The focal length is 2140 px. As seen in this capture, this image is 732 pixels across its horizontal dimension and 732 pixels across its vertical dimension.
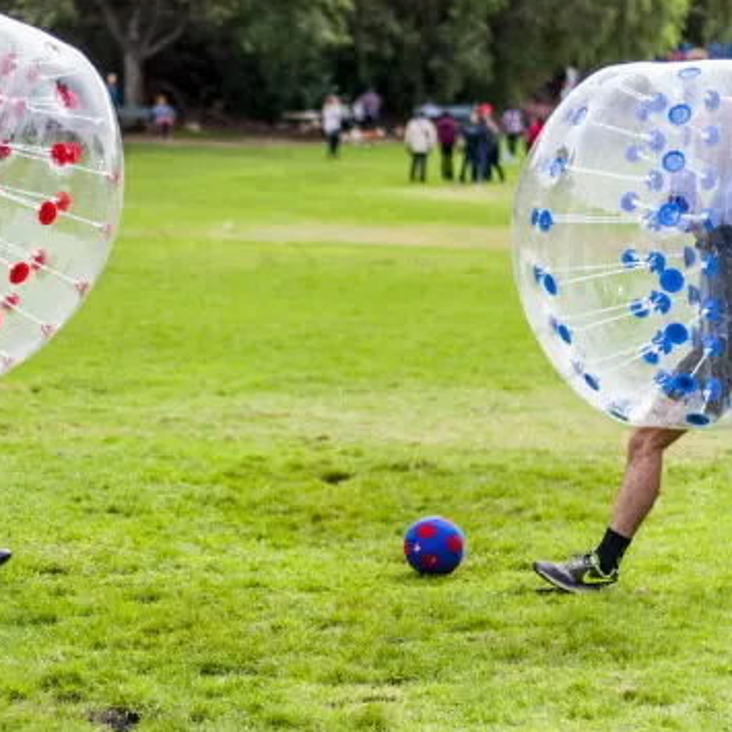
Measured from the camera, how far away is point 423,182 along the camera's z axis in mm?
40331

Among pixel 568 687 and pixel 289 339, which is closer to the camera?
pixel 568 687

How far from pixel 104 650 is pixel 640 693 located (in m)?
1.97

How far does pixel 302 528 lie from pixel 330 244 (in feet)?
50.6

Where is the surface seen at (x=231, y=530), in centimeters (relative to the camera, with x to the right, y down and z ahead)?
(-63, 77, 997)

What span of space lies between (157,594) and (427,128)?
32.5 meters

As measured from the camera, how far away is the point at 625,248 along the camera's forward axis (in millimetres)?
8283

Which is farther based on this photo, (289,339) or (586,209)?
(289,339)

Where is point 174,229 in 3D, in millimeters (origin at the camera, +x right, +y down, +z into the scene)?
(-2435, -1728, 27086)

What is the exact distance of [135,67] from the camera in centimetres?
5688

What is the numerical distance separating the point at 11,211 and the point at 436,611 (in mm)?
2302

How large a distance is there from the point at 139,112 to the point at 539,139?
4821 centimetres

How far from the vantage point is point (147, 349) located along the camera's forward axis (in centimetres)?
1595

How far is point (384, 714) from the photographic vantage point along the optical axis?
7.10m

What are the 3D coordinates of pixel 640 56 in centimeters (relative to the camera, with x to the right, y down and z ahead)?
(882, -996, 6921)

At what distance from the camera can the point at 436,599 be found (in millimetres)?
8735

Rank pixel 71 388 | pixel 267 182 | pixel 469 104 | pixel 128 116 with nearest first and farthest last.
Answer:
pixel 71 388 → pixel 267 182 → pixel 128 116 → pixel 469 104

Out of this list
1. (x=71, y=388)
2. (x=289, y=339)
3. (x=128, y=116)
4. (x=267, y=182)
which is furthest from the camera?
(x=128, y=116)

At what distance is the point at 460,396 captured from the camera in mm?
14121

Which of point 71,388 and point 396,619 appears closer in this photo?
point 396,619

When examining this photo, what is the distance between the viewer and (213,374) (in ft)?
48.6

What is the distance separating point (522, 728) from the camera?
699 cm

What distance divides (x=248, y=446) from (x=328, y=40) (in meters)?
47.3
